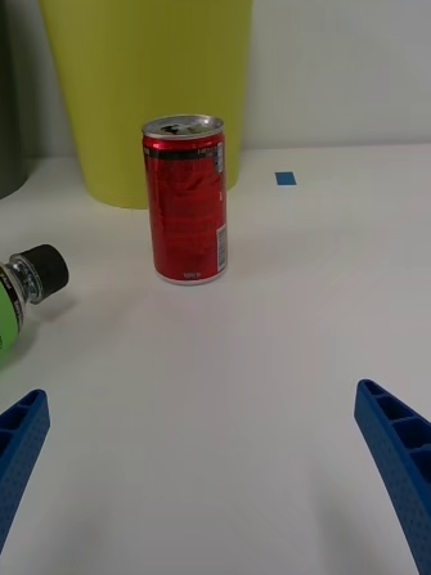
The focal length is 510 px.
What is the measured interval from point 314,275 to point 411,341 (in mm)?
84

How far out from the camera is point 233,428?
24.0 cm

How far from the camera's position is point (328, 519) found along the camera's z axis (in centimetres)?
20.2

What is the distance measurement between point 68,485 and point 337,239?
0.888 ft

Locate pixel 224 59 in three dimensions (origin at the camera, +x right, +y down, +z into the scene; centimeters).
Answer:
(0.8, -19.0, 40.9)

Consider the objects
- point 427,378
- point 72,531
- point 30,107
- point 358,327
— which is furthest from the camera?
point 30,107

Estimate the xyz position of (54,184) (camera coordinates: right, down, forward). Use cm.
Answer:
(-17.0, -10.9, 52.2)

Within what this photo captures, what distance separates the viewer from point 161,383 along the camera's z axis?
26.7 centimetres

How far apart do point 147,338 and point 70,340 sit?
0.05 metres

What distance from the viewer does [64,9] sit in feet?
1.22

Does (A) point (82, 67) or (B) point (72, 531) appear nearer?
(B) point (72, 531)

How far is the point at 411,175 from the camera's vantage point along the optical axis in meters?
0.51

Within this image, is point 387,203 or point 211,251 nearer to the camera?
point 211,251

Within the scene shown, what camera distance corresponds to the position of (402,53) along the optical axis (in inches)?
21.54

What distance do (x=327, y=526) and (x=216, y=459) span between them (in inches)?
2.07

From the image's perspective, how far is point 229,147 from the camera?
46.9 cm

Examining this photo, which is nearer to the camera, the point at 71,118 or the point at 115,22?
the point at 115,22

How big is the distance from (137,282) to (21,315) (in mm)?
97

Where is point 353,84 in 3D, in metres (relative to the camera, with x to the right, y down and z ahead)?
(0.158, -0.233, 0.565)

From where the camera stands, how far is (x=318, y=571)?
0.608 ft

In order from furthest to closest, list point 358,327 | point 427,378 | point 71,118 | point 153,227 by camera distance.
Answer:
point 71,118 > point 153,227 > point 358,327 > point 427,378

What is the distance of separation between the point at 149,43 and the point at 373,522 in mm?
346

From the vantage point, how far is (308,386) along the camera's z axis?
0.863 feet
